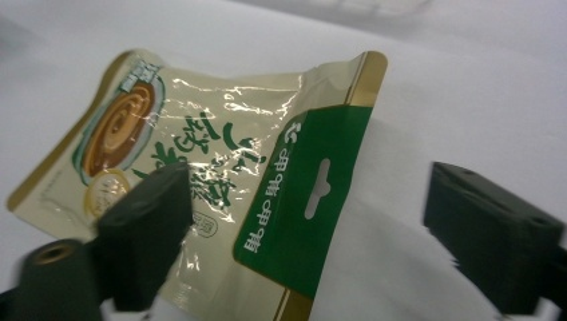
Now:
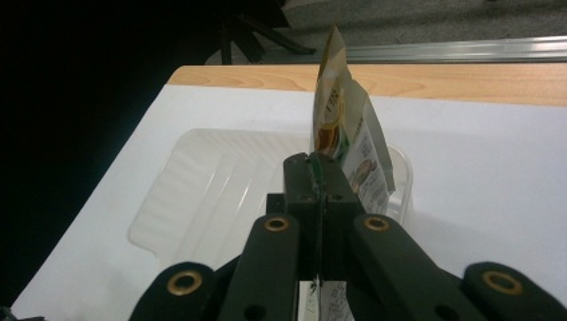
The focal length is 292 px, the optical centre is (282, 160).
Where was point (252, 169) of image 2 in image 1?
out of view
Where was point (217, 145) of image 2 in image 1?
out of view
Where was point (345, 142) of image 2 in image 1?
moved
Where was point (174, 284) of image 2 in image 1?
on the gripper
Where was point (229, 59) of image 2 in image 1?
out of view
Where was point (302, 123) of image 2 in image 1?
out of view
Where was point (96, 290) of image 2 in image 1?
out of view
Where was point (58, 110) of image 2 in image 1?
out of view
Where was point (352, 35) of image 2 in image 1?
out of view
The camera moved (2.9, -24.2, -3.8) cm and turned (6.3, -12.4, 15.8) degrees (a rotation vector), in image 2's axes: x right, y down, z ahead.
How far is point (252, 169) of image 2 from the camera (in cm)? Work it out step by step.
Match in image 1: out of view, so can't triangulate
Depth by eye ≈ 28.7 cm
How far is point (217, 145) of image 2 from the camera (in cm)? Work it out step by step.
Match in image 1: out of view, so can't triangulate
Depth by eye ≈ 30.4 cm
